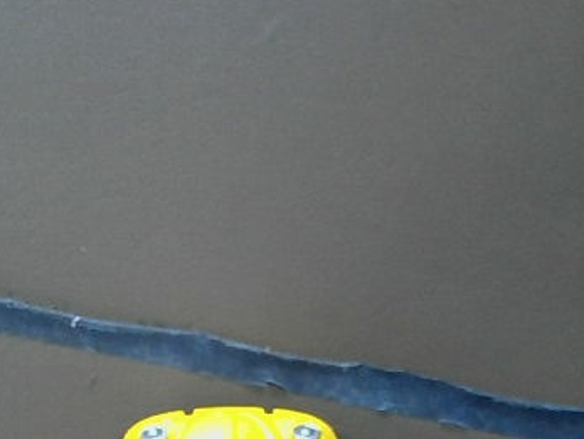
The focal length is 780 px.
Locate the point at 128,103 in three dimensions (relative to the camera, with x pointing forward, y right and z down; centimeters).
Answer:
(18.3, -3.8, -2.7)

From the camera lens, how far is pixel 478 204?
0.609ft

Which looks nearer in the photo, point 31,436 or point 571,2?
point 31,436

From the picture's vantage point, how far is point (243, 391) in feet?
0.574

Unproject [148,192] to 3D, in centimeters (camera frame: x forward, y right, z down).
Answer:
(18.0, -3.3, -0.6)

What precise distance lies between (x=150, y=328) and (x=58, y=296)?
2.3 cm

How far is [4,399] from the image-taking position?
0.171m

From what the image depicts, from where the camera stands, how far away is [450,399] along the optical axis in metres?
0.179

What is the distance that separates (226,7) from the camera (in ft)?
0.615

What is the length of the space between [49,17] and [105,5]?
13 millimetres

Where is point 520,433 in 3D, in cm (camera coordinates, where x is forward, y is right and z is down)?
(17.9, 5.1, 4.8)

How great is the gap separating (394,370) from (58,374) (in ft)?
0.252

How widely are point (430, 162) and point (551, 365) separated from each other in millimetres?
53

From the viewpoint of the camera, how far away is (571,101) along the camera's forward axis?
0.191m

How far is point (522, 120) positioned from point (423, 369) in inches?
2.42

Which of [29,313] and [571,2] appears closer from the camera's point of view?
[29,313]

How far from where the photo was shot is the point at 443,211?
0.185m

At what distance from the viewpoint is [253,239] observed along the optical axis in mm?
180

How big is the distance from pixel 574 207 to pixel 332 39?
0.067 meters

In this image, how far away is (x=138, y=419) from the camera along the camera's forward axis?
0.566 ft
